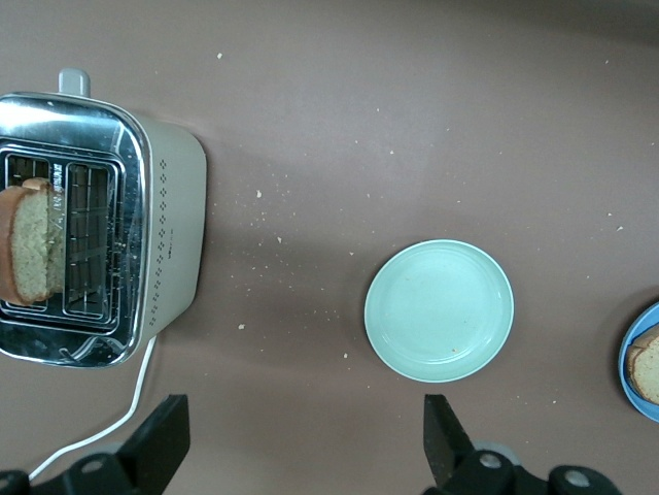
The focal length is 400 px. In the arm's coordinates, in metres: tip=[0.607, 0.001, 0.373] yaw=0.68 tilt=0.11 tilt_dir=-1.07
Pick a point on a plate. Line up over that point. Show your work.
Plate: at (440, 306)
Spot straight below the gripper: (330, 242)
Offset right in the picture ≈ 0.148 m
Offset up in the picture ≈ -0.092 m
Picture right, in the arm's axes = (cos(yaw), sin(yaw)) = (cos(0.68), sin(0.68)) = (0.778, 0.629)
Picture up, in the arm's axes = (-sin(yaw), cos(yaw)) = (-0.629, 0.778)
Move = offset right × picture right + offset up × picture up = 0.148 × (0.778, 0.629) + (-0.092) × (-0.629, 0.778) = (0.173, 0.022) m
New position = tip + move = (0.607, 0.001) + (0.173, 0.022) = (0.780, 0.023) m
Distance to move = √(0.173² + 0.022²) = 0.174 m
Lined up before the move (within 0.02 m)? 0.174 ≥ 0.02, so no
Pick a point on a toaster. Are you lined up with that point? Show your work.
Toaster: at (125, 172)
Spot straight below the gripper: (330, 242)
Offset right in the picture ≈ -0.171 m
Offset up in the picture ≈ 0.097 m
Picture right, in the arm's axes = (cos(yaw), sin(yaw)) = (cos(0.68), sin(0.68)) = (0.778, 0.629)
Picture up, in the arm's axes = (-sin(yaw), cos(yaw)) = (-0.629, 0.778)
Move = offset right × picture right + offset up × picture up = -0.171 × (0.778, 0.629) + 0.097 × (-0.629, 0.778) = (-0.194, -0.032) m
New position = tip + move = (0.607, 0.001) + (-0.194, -0.032) = (0.413, -0.031) m
Distance to move = √((-0.194)² + (-0.032)²) = 0.197 m
Lined up (within 0.02 m)? 0.197 ≥ 0.02, so no
